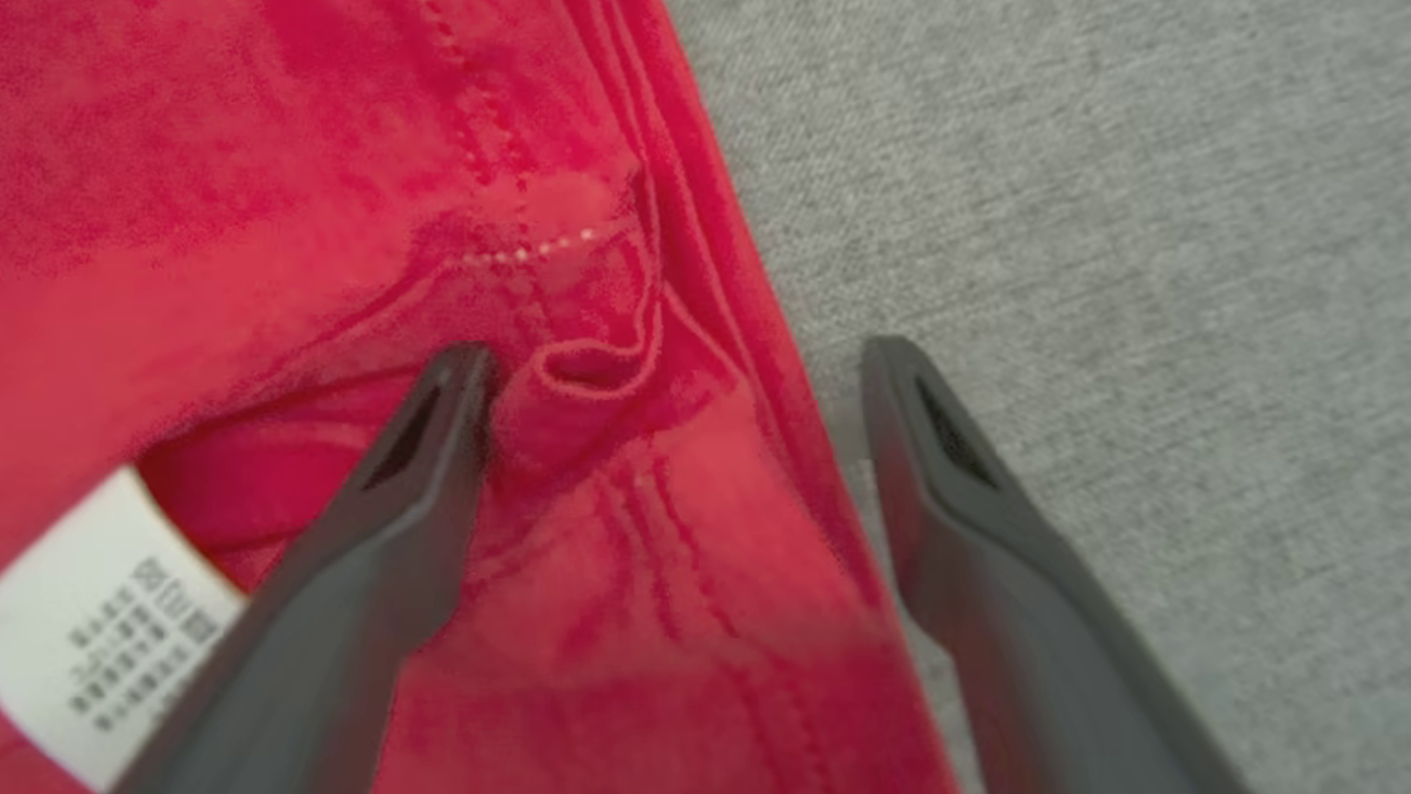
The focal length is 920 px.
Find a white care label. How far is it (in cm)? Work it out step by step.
Location: (90, 631)
Opposite edges: (12, 720), (196, 552)
Apparent span = √((196 − 12)² + (720 − 552)²) = 249 px
Actual span ≈ 2.5 cm
Distance from the camera = focal length × actual span ÷ apparent span = 920 × 2.5 ÷ 249 = 9.2 cm
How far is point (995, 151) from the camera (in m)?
0.109
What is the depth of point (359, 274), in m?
0.099
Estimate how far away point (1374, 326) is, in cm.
10.6
